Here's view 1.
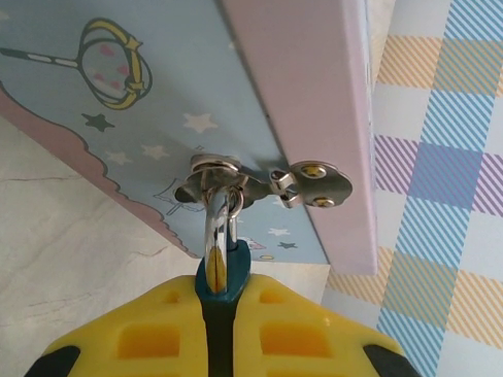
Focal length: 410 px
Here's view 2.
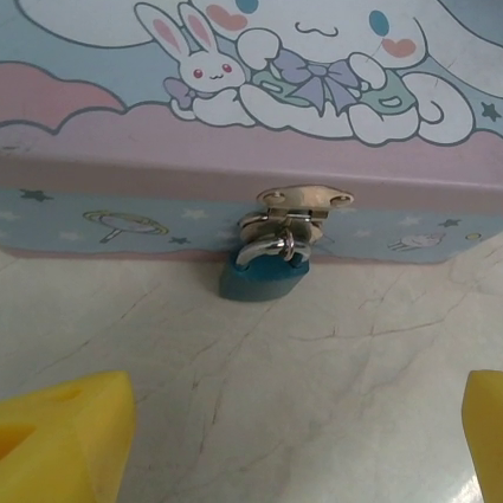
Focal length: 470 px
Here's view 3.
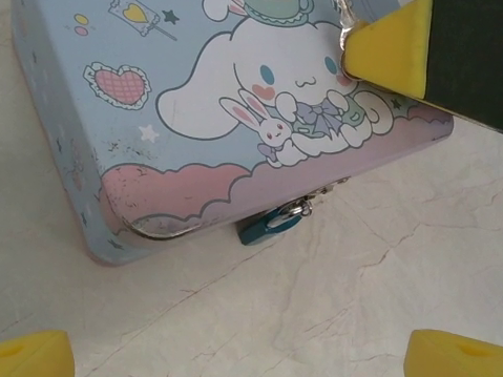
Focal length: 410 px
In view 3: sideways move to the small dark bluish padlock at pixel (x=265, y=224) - Right 1.4 cm
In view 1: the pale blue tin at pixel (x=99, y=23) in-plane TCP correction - Left 1.8 cm / up 6.3 cm
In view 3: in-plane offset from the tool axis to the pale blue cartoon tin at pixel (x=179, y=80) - Left 1.9 cm / up 4.7 cm
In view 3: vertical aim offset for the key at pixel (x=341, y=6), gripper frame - Up 6.8 cm
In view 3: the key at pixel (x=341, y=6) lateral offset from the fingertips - Right 4.7 cm
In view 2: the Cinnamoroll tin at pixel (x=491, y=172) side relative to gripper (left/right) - Right
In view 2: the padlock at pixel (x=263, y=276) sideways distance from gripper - Left 1.0 cm
